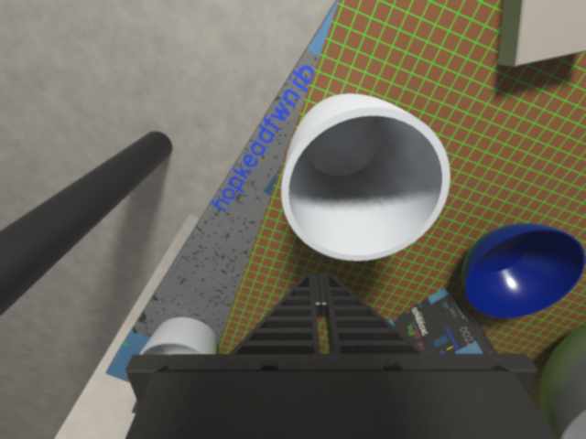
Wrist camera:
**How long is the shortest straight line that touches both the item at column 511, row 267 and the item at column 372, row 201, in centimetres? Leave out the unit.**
8.7

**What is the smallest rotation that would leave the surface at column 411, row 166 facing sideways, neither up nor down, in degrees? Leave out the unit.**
5

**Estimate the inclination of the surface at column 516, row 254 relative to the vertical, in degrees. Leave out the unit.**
89

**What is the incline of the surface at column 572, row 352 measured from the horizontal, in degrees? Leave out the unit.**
60

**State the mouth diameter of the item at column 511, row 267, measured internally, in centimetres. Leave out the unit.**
7.9

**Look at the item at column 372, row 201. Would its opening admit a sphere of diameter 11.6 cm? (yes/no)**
no

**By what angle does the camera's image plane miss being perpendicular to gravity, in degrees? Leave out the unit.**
29

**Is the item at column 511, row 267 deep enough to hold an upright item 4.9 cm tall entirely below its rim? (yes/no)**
no

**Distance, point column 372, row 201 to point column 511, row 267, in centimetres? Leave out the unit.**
16.0

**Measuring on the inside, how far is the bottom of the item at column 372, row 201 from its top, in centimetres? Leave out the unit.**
8.4

